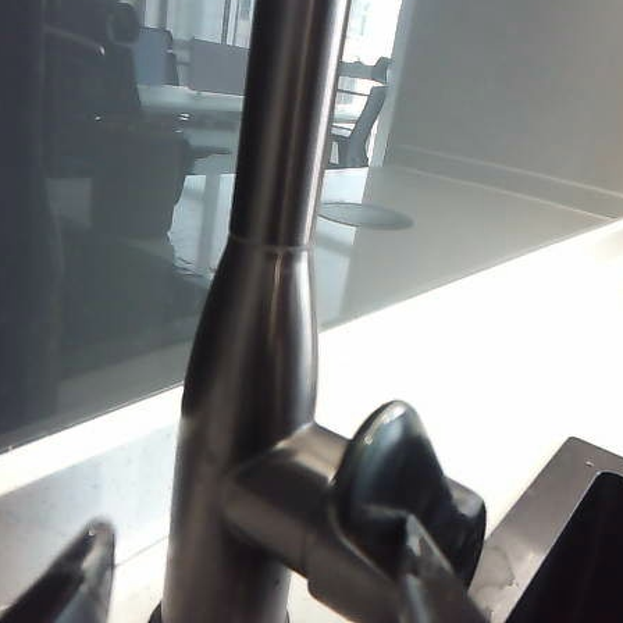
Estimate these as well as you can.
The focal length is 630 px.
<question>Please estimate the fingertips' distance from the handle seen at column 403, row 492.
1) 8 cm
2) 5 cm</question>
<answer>2</answer>
